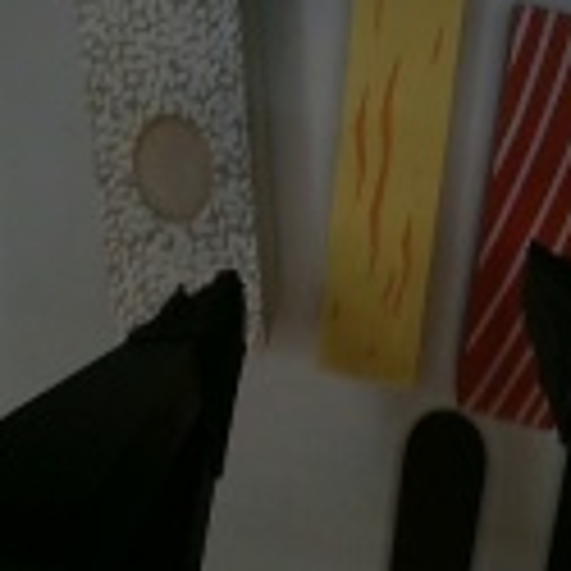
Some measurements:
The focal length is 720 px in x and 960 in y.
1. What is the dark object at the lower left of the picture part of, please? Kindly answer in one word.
Gripper
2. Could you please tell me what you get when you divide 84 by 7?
Dividing 84 by 7 gives 12.
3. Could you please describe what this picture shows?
A dim close-up shows a speckled white block with a round spot, a yellow strip with orange streaks and a red strip with white stripes on a pale surface, with dark gripper fingers in front.
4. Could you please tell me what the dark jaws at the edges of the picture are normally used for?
Grasping and holding objects
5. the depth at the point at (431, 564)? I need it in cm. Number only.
20
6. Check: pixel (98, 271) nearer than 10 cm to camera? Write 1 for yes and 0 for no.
0
